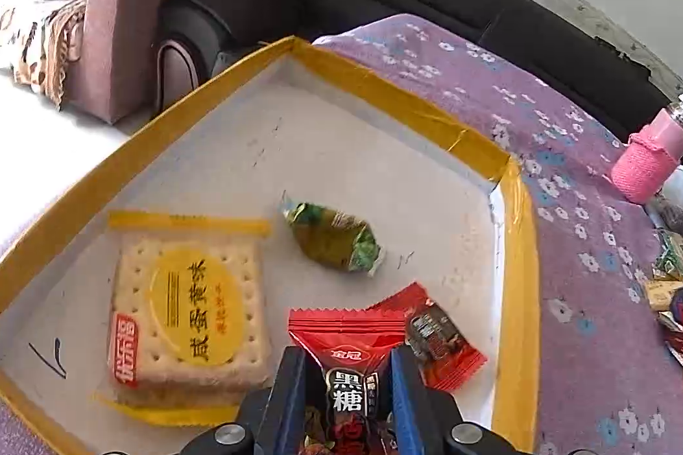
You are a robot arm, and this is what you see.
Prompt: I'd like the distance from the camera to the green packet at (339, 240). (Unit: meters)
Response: 0.201

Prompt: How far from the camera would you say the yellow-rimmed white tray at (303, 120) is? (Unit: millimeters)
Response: 289

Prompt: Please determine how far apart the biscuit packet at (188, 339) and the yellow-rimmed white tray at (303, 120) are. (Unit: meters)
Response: 0.199

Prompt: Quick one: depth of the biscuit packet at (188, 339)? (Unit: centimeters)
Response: 14.6

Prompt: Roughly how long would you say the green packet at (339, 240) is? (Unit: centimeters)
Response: 5.2

